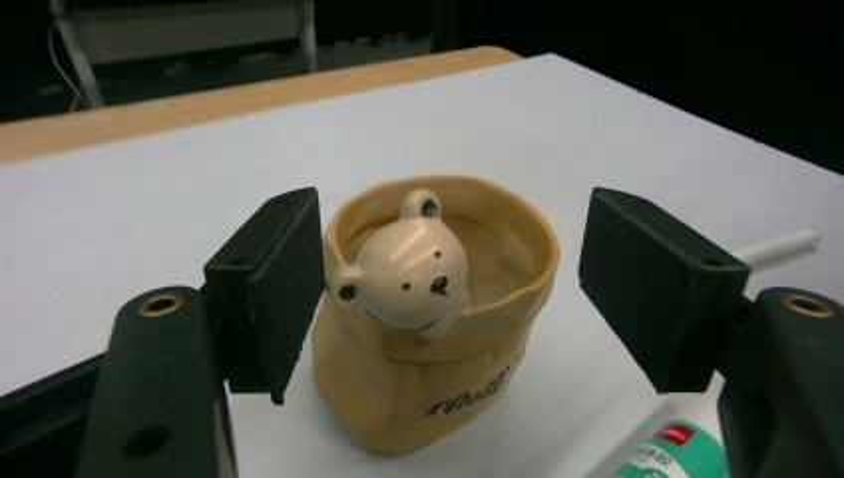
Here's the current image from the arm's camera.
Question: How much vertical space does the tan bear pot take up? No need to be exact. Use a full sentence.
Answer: In this pose, the height of the tan bear pot is 11 cm.

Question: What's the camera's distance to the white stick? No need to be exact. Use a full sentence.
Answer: In this image, the depth of the white stick is roughly 28 cm.

